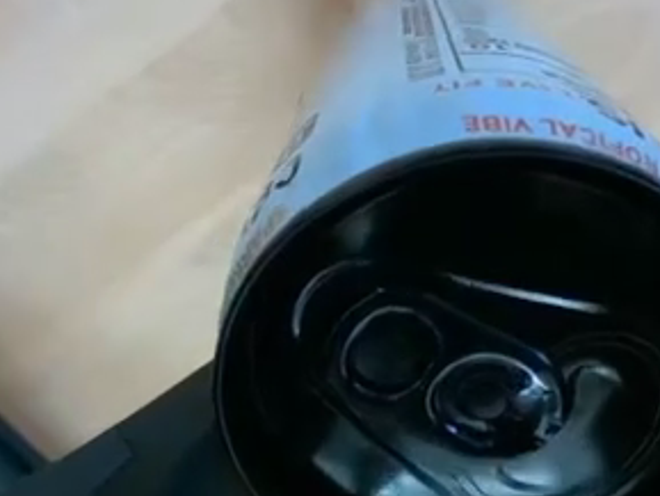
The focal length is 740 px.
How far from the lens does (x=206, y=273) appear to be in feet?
0.861

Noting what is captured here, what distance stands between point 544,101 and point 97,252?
215 mm

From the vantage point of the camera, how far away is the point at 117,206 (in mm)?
254

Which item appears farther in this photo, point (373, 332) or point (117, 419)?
point (117, 419)

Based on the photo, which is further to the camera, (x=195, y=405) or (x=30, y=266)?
(x=30, y=266)

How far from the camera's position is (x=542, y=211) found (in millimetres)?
71

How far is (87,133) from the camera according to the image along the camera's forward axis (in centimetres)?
24.4

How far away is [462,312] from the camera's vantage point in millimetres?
74

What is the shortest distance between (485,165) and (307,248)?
0.063ft

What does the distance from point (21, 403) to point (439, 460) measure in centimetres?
25.7

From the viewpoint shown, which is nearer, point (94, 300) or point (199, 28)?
point (199, 28)

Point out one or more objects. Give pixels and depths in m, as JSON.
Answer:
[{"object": "silver can", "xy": [487, 307], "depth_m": 0.074}]

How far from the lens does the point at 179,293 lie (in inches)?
10.52

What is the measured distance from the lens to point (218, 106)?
23.5 centimetres

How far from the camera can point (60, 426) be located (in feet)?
0.982

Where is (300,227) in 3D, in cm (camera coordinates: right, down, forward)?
(-0.3, -0.2, 7.0)

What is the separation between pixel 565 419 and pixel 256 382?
0.033m

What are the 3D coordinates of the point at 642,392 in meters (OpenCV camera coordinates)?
(0.033, 0.015, 0.076)
